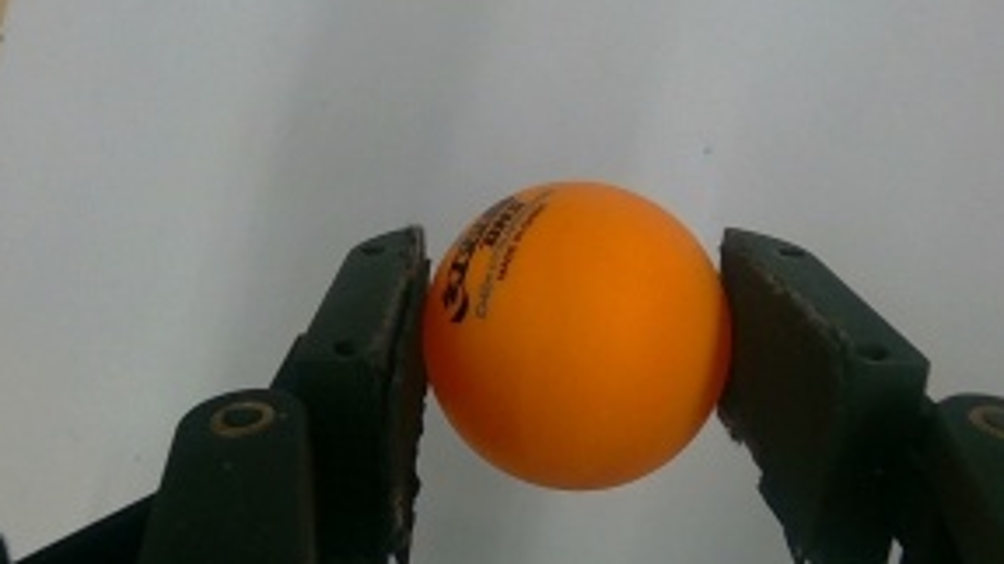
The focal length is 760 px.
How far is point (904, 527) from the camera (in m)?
0.069
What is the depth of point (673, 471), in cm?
20.6
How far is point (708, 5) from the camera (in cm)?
21.5
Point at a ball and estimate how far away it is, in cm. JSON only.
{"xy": [578, 334], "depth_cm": 7.5}
